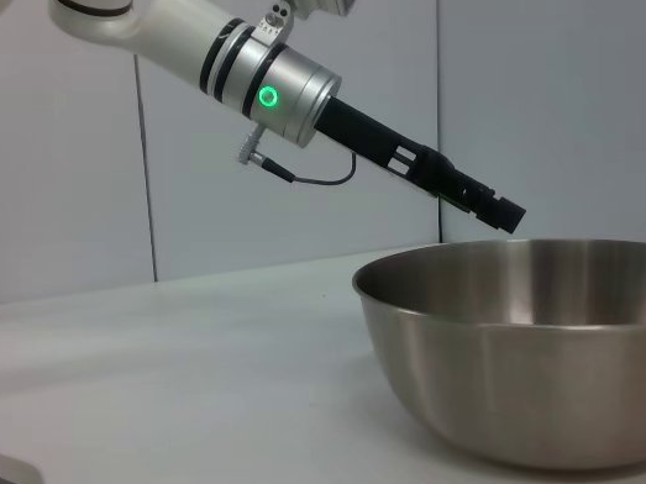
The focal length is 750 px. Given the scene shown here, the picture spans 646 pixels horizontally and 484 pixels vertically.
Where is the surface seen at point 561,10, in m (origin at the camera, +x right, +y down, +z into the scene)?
(0.246, -0.240, 0.779)

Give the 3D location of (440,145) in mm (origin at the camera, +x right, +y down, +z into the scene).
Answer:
(159, -132, 1015)

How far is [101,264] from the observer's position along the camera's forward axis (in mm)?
850

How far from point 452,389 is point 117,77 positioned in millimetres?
588

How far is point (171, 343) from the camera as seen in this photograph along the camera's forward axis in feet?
2.099

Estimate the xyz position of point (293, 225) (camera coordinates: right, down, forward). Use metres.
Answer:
(-0.037, -0.021, 0.941)

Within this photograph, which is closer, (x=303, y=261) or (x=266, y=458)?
(x=266, y=458)

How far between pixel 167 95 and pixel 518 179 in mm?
420

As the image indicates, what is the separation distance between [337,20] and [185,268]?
35.4 centimetres

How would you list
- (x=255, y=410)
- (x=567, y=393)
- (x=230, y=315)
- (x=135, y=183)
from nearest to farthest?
(x=567, y=393), (x=255, y=410), (x=230, y=315), (x=135, y=183)

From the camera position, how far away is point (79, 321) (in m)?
0.727

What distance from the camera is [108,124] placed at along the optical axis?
0.825 m

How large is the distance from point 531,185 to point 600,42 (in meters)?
0.185

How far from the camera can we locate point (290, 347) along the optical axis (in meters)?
0.614

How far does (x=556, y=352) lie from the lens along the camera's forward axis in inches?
13.51

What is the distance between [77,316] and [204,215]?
0.667 feet

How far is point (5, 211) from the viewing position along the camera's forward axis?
796mm

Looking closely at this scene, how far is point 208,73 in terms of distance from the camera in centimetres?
50.5

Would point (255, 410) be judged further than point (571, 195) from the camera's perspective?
No

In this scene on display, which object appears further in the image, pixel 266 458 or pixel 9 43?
pixel 9 43

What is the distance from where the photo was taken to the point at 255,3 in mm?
868

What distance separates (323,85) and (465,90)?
482 mm

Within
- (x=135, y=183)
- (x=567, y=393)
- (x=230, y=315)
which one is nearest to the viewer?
(x=567, y=393)
